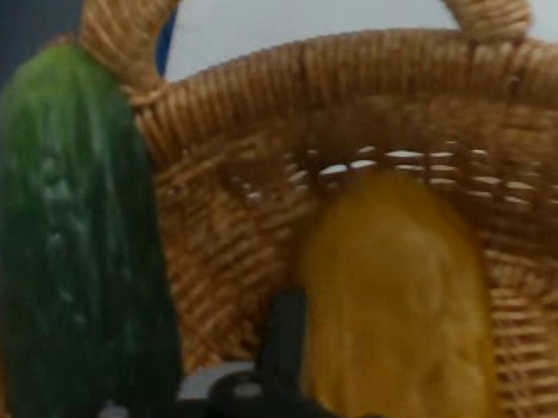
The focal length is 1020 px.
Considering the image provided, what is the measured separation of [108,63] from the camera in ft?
0.754

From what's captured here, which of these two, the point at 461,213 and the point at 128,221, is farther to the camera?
the point at 461,213

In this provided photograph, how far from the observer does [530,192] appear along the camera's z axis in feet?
0.870

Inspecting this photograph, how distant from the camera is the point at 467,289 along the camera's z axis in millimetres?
256

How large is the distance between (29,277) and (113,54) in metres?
0.052

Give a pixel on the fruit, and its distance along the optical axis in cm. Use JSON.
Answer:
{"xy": [403, 319], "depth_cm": 25.2}

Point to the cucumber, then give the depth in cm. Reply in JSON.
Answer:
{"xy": [71, 233], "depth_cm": 21.0}

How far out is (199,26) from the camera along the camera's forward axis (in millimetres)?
350

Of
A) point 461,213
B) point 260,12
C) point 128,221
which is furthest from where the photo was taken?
point 260,12

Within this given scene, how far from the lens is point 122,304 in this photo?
21.2cm

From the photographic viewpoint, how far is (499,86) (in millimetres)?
238

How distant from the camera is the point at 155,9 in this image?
21.9cm

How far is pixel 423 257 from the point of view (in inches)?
10.05

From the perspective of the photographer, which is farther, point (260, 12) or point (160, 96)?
point (260, 12)

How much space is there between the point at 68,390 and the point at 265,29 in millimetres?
169

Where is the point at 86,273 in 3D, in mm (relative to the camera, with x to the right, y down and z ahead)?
(-38, 13, 210)

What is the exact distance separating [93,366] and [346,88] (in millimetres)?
88

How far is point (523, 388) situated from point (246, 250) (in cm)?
8.4

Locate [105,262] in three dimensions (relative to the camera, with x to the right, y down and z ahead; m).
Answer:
(-0.035, 0.011, 0.211)
